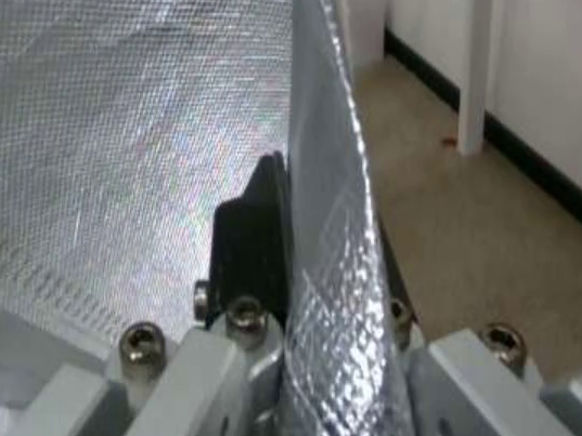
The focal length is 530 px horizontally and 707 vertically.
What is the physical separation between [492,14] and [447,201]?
33.0cm

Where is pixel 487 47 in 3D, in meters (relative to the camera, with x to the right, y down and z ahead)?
(0.411, -0.273, 1.136)

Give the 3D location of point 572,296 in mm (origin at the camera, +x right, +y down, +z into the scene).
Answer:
(477, 99, 953)

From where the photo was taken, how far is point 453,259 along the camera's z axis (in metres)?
1.031

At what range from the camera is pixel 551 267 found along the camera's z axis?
1.001 m

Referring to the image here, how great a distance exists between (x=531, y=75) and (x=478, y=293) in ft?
1.262

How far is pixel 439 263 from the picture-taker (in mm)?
1024

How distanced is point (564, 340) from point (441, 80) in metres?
0.658

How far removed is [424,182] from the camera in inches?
46.93

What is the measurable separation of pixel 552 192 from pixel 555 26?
0.833ft

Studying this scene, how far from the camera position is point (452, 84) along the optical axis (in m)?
1.372

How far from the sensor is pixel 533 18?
1072 mm

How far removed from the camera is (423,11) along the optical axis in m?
1.415

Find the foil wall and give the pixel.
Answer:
(328, 384)

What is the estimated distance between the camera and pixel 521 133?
1.174 m
